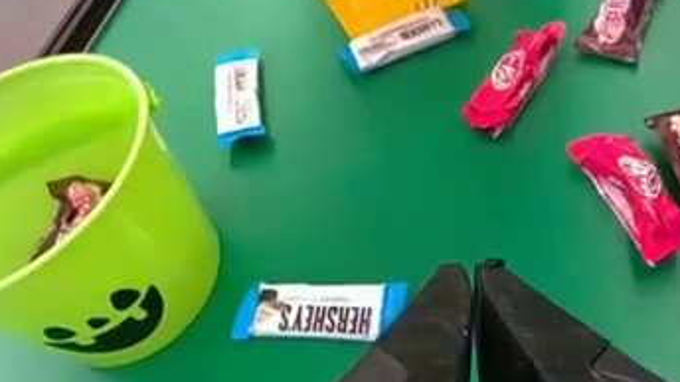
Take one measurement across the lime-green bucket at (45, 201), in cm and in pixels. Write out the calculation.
True size: about 14.3 cm
Edges: (9, 333), (85, 57)
Size in the image = sqrt((85 - 9)^2 + (333 - 57)^2) = 286 px
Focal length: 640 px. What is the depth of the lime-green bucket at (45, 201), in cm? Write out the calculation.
Distance from the camera = focal length * true size / size in the image = 640 * 14.3 / 286 = 32.0 cm
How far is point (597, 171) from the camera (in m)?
0.349
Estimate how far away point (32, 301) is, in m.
0.270
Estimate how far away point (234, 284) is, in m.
0.370
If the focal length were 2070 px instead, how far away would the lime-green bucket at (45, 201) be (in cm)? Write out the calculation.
Distance from the camera = focal length * true size / size in the image = 2070 * 14.3 / 286 = 103.5 cm
